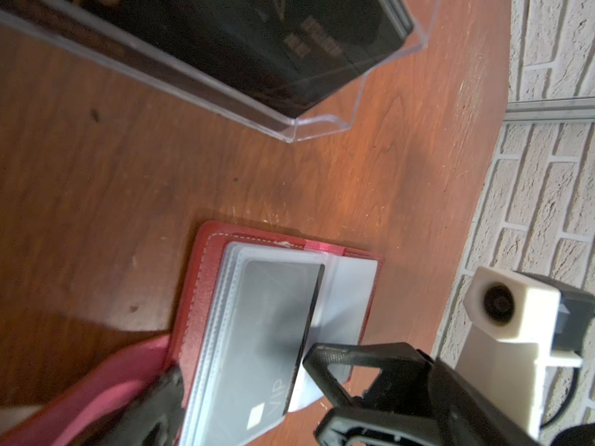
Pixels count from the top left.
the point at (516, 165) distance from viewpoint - 0.55 metres
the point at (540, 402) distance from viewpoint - 0.11 metres
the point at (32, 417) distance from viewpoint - 0.07 metres
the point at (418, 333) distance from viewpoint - 0.40 metres
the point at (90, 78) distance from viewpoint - 0.07 metres
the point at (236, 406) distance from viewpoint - 0.11 metres
